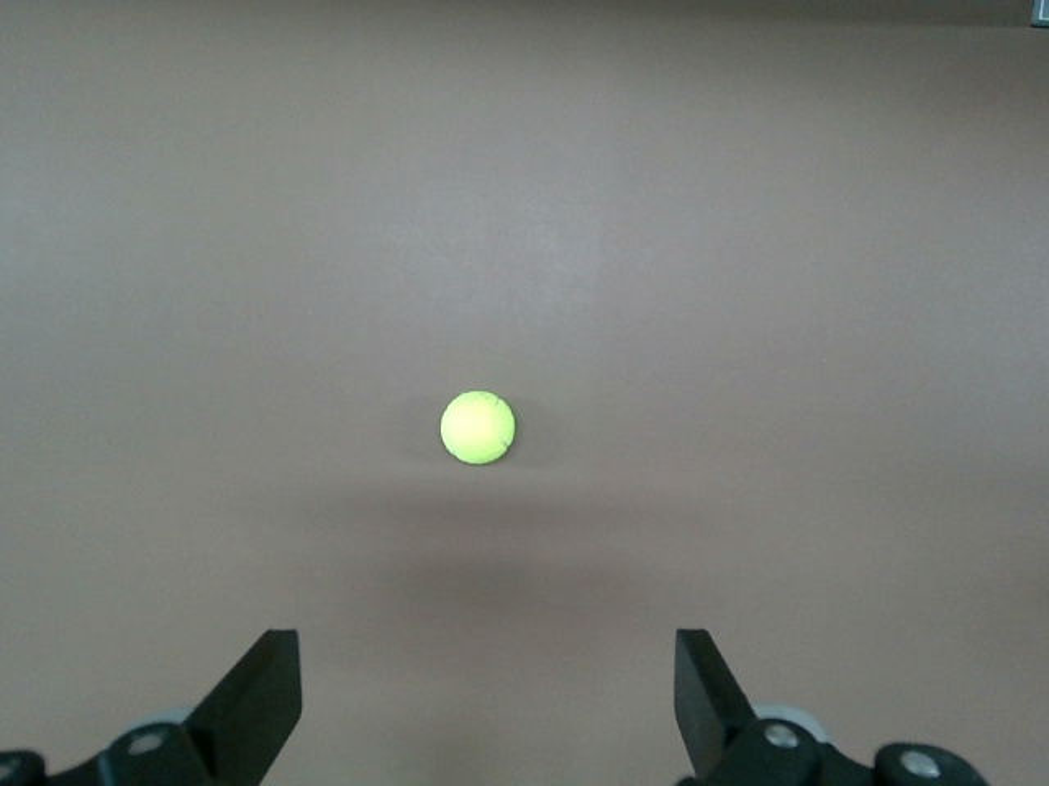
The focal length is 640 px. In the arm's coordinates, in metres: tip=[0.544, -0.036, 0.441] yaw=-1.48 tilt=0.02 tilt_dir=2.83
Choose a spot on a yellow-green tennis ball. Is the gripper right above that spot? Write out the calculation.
Yellow-green tennis ball: at (479, 424)
Going straight down, the gripper lands at: (523, 415)
Error right in the picture ≈ -0.037 m
Error up in the picture ≈ -0.001 m
Picture right, in the arm's axes = (cos(yaw), sin(yaw)) = (cos(-1.48), sin(-1.48)) = (0.091, -0.996)
Picture up, in the arm's axes = (-sin(yaw), cos(yaw)) = (0.996, 0.091)
Move = error right · picture right + error up · picture up = -0.037 · (0.091, -0.996) + (-0.001) · (0.996, 0.091) = (-0.004, 0.037) m
New position = tip + move = (0.544, -0.036) + (-0.004, 0.037) = (0.540, 0.001) m
Length of the move = √((-0.004)² + 0.037²) = 0.037 m
Lined up (within 0.02 m)? 0.037 ≥ 0.02, so no
